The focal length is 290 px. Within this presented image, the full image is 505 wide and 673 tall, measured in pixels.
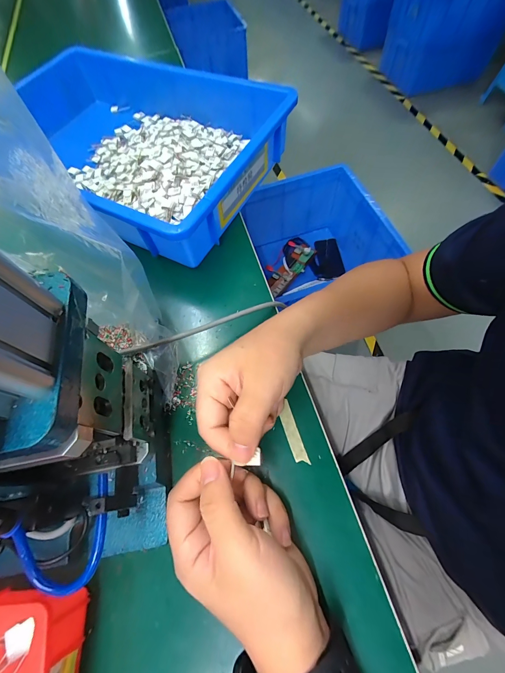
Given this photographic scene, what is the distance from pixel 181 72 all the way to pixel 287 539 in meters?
0.583

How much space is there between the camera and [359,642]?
20.6cm

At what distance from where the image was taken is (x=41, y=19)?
41.73 inches

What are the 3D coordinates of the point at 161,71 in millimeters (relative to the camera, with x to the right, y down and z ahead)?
(-134, -391, 426)

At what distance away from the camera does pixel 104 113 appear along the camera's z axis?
0.531m

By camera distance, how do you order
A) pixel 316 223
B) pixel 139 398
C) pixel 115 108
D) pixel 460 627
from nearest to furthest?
pixel 139 398 < pixel 460 627 < pixel 115 108 < pixel 316 223

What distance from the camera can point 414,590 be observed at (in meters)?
0.362

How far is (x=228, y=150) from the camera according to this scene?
1.413ft

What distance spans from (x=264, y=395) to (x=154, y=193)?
1.122 ft

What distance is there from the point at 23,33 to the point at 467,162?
2.150 meters

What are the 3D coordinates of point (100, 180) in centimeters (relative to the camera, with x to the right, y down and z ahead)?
(-23.0, -23.6, 43.7)

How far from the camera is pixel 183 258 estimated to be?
349 millimetres

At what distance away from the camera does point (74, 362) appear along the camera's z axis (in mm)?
140

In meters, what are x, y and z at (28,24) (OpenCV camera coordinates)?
(-0.820, -1.139, 1.054)

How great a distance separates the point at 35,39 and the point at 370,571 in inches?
71.76

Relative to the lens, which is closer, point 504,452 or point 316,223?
point 504,452

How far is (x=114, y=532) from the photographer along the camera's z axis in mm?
237

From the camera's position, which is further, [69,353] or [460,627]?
[460,627]

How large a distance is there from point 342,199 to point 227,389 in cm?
89.3

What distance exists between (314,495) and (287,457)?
38 mm

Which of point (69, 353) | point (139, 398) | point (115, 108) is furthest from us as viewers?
point (115, 108)

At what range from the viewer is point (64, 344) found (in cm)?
13.8
